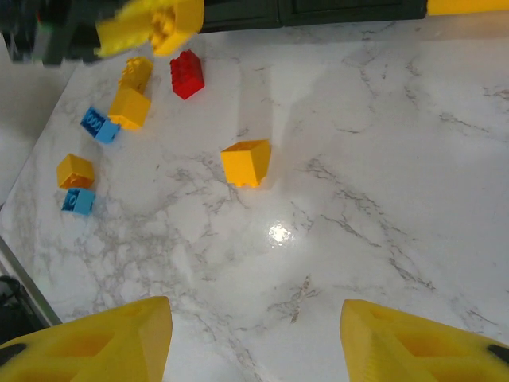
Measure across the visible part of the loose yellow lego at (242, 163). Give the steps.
Physical size ≈ 4.0 cm
Opposite edges: (222, 163), (269, 163)
Size in the image = 269 − 222 = 47 px
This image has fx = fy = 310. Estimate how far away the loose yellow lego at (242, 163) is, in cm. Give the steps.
Depth = focal length × physical size ÷ size in the image = 310 × 4.0 ÷ 47 = 26.4 cm
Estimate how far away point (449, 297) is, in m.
0.18
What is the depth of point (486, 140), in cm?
19.3
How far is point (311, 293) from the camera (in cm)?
22.1
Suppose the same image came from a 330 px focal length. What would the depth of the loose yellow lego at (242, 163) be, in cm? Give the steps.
Depth = focal length × physical size ÷ size in the image = 330 × 4.0 ÷ 47 = 28.1 cm
